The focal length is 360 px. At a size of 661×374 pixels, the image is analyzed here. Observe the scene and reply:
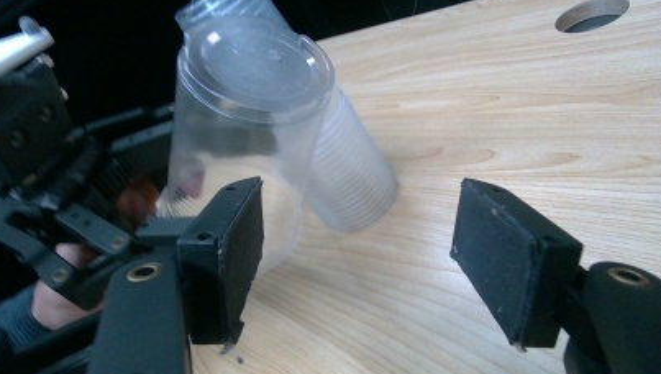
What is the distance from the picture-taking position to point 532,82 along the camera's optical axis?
288mm

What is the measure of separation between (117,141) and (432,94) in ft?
0.90

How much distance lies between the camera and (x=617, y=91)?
0.792ft

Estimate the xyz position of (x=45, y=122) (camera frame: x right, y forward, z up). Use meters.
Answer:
(-0.140, 0.171, 0.032)

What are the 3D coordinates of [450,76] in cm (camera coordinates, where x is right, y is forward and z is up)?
(11.8, 35.2, 10.9)

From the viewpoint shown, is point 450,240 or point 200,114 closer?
point 200,114

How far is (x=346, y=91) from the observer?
44.5cm

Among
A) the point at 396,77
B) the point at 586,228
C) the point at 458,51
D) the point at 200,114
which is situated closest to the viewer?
the point at 200,114

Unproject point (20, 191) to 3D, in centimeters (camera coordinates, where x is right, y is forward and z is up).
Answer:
(-14.0, 15.7, -0.2)

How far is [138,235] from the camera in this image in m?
0.13

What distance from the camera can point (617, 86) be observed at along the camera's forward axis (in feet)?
0.80

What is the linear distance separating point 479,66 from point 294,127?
11.02 inches

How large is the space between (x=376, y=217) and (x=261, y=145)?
0.532 ft

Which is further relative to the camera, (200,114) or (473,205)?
(200,114)

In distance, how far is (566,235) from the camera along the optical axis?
0.232 ft

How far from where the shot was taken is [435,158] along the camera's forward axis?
0.941ft

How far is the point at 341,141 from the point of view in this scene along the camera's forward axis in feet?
0.76

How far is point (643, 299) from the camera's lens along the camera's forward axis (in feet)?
0.20

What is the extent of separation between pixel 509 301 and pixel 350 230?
20.2 centimetres

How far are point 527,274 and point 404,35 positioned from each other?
455 millimetres

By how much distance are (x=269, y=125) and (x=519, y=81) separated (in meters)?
0.26

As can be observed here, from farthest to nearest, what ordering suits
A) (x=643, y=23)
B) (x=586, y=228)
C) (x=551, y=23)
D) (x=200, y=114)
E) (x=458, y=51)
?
(x=458, y=51)
(x=551, y=23)
(x=643, y=23)
(x=586, y=228)
(x=200, y=114)
